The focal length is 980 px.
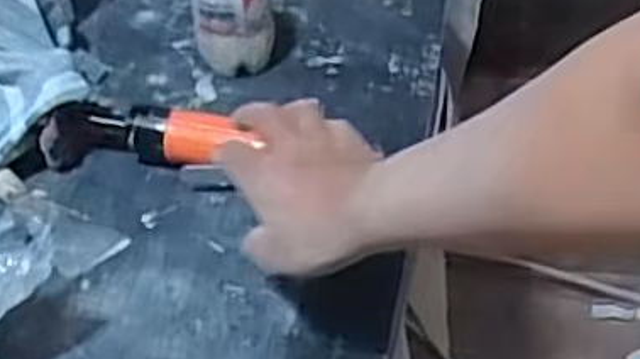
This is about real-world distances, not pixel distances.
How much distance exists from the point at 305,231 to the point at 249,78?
362mm

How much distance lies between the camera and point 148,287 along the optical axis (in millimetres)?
648

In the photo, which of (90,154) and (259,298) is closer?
(259,298)

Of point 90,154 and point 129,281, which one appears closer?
point 129,281

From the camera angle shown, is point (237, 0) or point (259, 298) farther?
point (237, 0)

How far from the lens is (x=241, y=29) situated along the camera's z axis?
82.6 cm

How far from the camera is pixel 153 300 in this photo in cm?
63.7

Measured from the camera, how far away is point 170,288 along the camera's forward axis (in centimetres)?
64.6

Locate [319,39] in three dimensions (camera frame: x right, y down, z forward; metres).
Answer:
(-0.001, -0.130, 0.911)

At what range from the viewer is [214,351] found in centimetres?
59.7

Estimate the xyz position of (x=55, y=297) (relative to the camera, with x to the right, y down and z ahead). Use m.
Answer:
(-0.175, 0.078, 0.648)

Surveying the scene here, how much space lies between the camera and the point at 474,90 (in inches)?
55.66

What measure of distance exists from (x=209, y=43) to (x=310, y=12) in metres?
0.148

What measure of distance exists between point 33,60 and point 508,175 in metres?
0.474

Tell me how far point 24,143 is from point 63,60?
7.0cm

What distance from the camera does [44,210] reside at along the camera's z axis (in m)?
0.719

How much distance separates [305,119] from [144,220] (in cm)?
17.9

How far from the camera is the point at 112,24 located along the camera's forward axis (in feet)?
3.073

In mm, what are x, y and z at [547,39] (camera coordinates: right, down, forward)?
(392, -240, 1688)

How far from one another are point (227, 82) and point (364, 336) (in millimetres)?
351

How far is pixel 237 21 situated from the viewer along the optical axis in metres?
0.822
